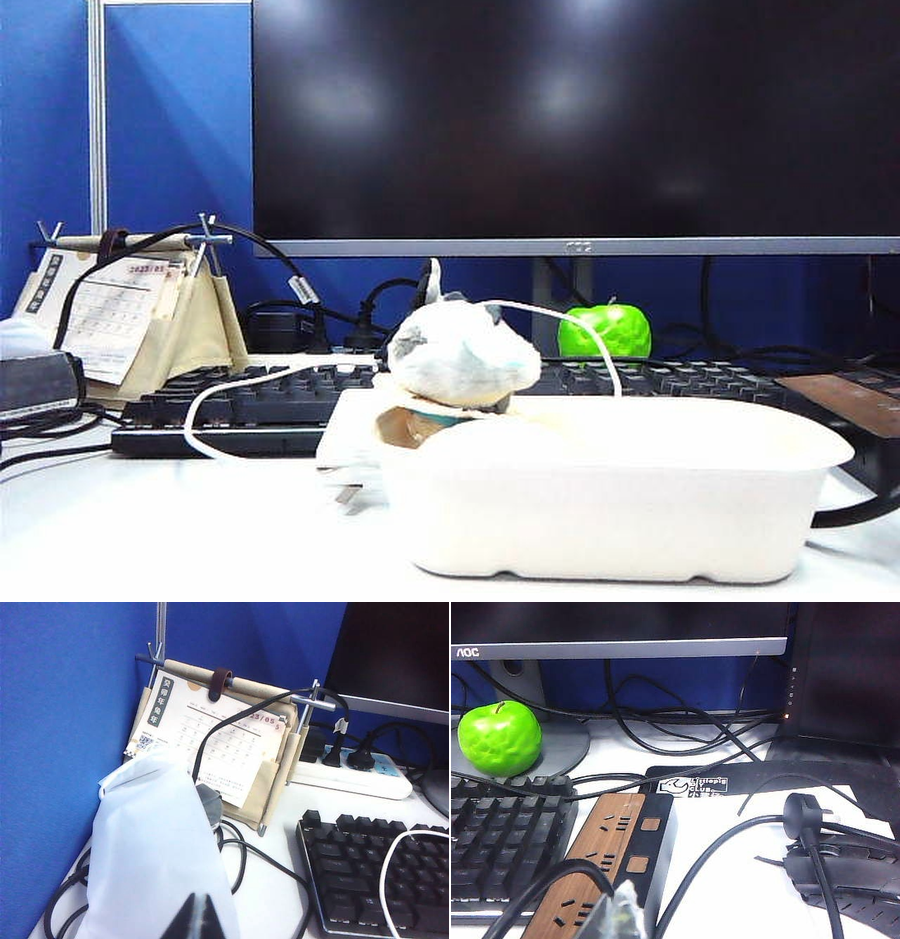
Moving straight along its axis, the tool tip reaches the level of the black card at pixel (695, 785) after 0.255 metres.
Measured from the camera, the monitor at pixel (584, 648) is 0.362 metres away.
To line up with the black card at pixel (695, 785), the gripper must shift right.
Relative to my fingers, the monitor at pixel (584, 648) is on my left.
